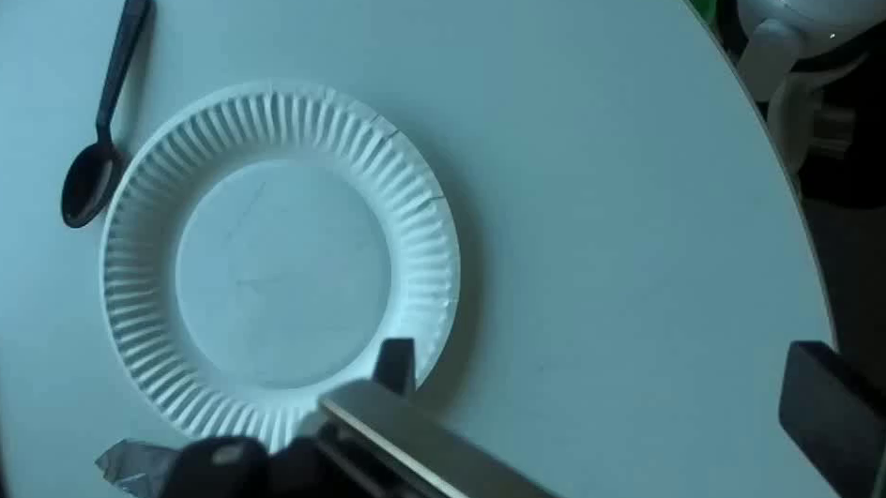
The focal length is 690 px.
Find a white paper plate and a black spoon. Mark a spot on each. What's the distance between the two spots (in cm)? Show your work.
White paper plate: at (282, 251), depth ≈ 42.6 cm
Black spoon: at (95, 172), depth ≈ 44.2 cm
Offset across the image ≈ 13.5 cm
Depth offset = 44.2 - 42.6 = 1.6 cm
Straight-line distance = √(offset across the image² + depth offset²) = √(13.5² + 1.6²) = 13.6 cm
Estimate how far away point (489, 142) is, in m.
0.408
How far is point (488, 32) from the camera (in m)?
0.408
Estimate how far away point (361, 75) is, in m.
0.422
